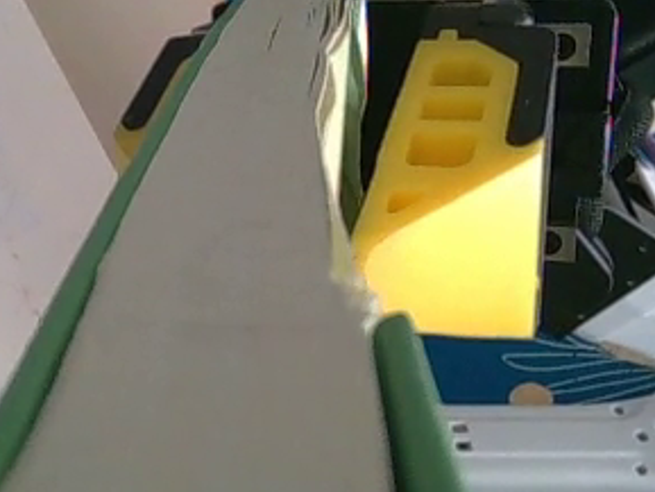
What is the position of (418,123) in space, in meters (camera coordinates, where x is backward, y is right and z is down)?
(-0.155, 0.015, -0.021)

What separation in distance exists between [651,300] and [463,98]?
21.5 centimetres

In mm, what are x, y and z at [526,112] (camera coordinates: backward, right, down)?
(-154, 33, -23)

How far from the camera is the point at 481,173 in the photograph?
0.143 metres

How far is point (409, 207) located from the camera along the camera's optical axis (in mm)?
139

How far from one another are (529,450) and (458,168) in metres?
0.340

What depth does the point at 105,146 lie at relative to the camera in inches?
29.11

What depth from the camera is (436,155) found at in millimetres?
152

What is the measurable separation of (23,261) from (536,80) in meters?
0.425

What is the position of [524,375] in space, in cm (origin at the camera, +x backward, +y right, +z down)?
(-75.9, 15.8, 10.4)

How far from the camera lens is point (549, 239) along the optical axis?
21.0cm

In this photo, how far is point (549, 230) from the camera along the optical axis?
209mm

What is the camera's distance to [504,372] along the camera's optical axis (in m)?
0.760

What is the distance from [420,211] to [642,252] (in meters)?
0.207

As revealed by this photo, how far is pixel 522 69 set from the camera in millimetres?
164

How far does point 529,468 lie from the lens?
1.485ft
